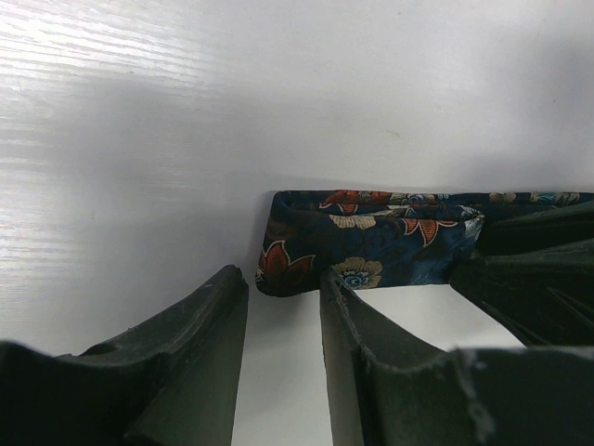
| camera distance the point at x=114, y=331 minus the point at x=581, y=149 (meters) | -0.077 |
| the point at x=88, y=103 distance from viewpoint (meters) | 0.118 |
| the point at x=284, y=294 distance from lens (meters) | 0.145 |
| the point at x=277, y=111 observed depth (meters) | 0.143 |
